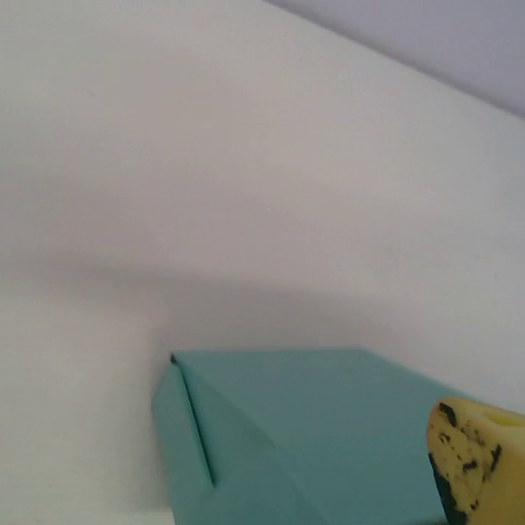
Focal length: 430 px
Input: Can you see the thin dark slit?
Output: Yes.
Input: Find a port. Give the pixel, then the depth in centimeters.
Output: Can't see any port.
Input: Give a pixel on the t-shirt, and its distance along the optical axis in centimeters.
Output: No t-shirt in view.
